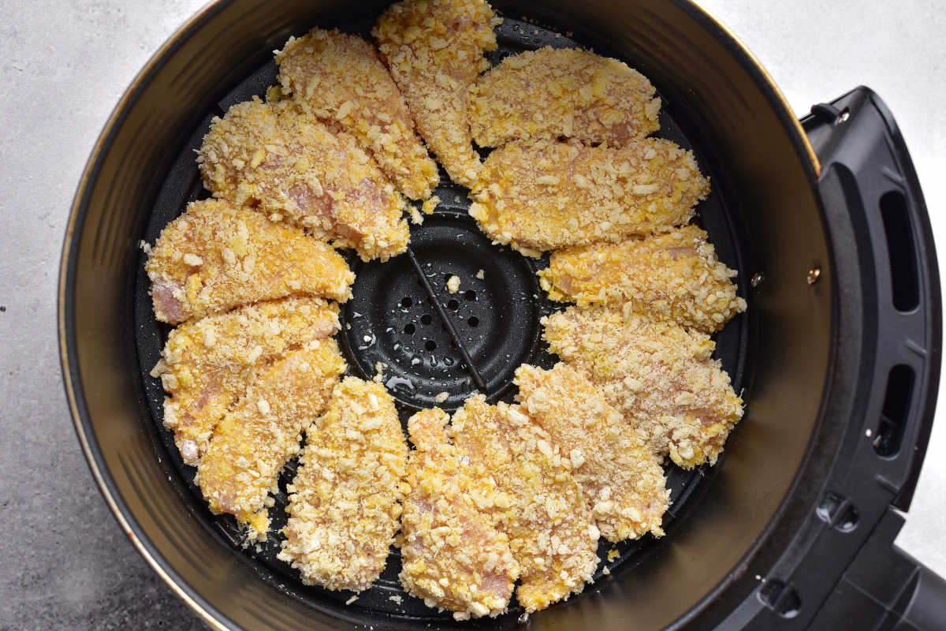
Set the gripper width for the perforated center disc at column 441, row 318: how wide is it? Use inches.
about 2.8 in

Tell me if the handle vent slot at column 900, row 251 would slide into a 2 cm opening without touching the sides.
yes

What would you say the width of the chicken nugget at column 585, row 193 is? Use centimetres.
about 3.3 cm

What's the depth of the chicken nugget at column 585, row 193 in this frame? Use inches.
about 14.0 in

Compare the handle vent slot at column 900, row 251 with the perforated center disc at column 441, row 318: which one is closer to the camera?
the handle vent slot

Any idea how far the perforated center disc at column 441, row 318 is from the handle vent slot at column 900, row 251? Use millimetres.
about 148 mm

